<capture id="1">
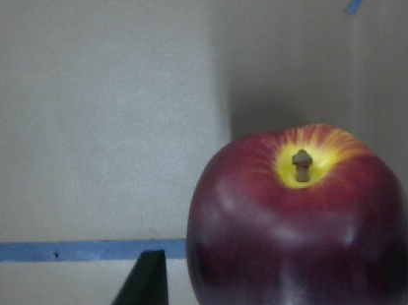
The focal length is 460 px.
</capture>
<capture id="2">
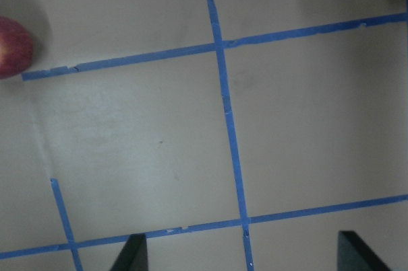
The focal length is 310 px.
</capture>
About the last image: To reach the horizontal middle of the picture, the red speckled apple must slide right.
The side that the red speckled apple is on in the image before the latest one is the right.
